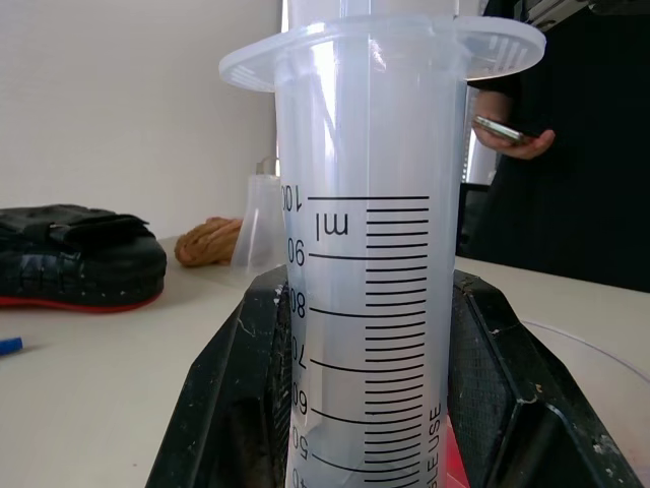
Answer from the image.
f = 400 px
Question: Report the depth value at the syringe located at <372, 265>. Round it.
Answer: 0.07 m

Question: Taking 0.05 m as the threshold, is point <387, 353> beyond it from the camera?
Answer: yes

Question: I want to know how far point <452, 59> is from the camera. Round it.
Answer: 0.07 m

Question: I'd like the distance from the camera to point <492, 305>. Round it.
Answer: 0.07 m

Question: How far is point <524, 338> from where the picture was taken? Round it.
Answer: 0.07 m

